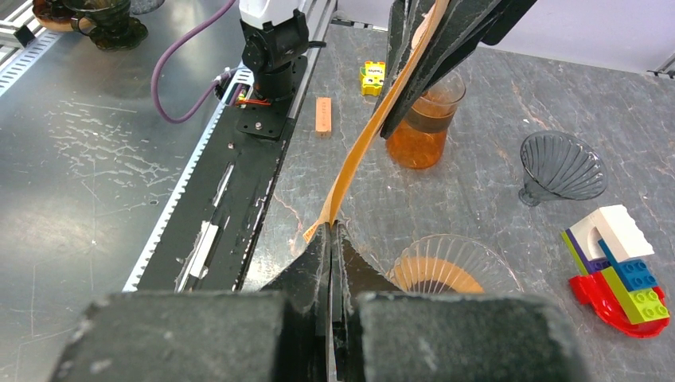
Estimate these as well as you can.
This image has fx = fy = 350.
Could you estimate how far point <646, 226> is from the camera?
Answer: Approx. 19.4 inches
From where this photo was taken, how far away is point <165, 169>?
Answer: Approx. 19.4 inches
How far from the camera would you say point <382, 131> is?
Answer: Approx. 6.6 inches
